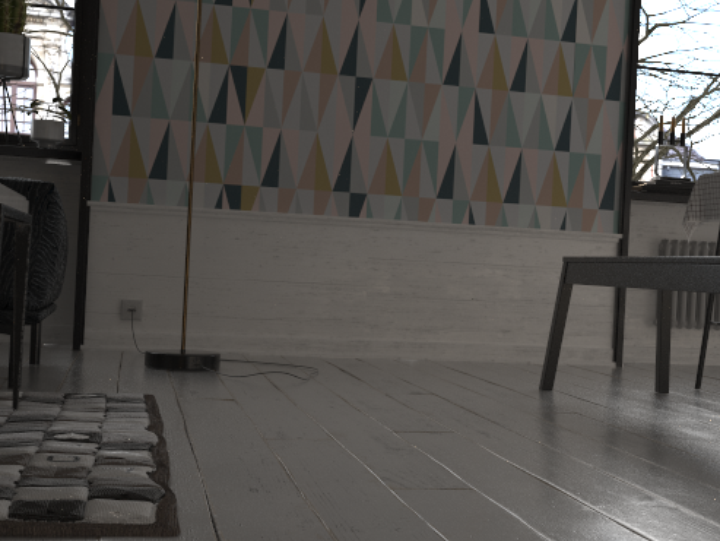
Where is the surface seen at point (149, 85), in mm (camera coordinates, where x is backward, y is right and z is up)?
(-5403, -844, 750)

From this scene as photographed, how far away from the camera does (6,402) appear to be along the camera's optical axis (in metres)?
3.22

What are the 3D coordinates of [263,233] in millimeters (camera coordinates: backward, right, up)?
(-5480, -396, 155)

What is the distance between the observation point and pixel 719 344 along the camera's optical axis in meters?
6.14

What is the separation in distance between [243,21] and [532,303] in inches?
67.7

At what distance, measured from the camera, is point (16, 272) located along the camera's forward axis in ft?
10.3

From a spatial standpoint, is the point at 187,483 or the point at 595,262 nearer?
the point at 187,483

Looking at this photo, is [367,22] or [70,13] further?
[70,13]

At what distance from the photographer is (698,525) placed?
201 cm

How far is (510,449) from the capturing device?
2.84 m

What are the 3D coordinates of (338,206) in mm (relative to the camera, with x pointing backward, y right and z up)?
(-5536, -89, 269)

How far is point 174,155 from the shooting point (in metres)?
5.42

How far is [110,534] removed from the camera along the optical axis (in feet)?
5.94

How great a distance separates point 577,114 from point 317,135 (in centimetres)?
117

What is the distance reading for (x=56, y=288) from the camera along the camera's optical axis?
4.04 metres

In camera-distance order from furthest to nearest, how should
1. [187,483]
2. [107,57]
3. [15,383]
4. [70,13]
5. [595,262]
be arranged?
[70,13]
[107,57]
[595,262]
[15,383]
[187,483]

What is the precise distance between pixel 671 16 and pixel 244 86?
115 feet

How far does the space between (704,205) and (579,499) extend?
2.57 metres

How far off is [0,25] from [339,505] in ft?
12.2

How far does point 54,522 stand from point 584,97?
4.28 meters

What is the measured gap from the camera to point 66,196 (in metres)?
5.63

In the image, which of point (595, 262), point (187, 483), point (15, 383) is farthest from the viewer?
point (595, 262)

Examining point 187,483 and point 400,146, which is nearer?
point 187,483
